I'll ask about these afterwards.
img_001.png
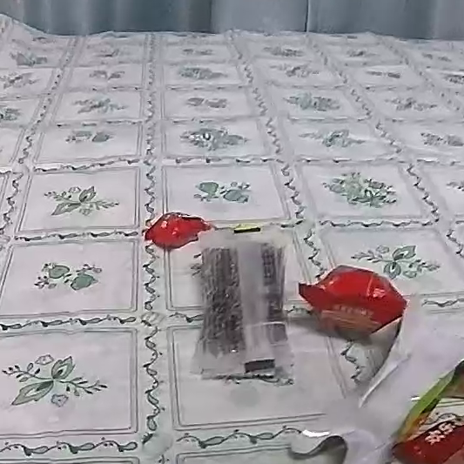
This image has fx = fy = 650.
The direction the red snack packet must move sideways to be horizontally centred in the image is left.
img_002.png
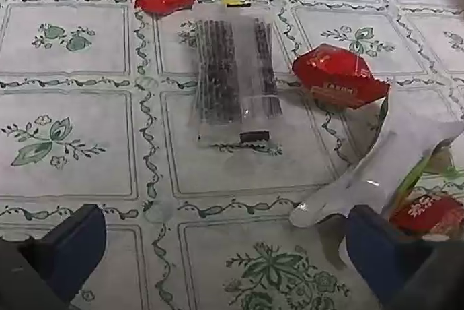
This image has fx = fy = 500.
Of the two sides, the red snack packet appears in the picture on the right.
